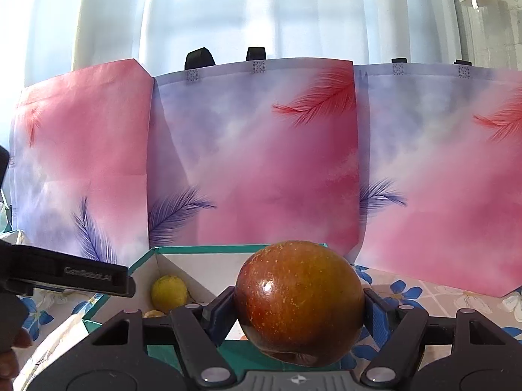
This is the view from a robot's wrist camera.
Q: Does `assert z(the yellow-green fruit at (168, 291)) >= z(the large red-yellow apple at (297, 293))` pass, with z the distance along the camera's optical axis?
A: yes
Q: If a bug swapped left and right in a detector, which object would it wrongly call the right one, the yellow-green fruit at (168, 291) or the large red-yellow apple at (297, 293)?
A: the yellow-green fruit
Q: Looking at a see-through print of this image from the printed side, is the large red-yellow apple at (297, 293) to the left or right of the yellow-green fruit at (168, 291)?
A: right
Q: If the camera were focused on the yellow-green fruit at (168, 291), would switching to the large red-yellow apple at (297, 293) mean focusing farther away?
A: no
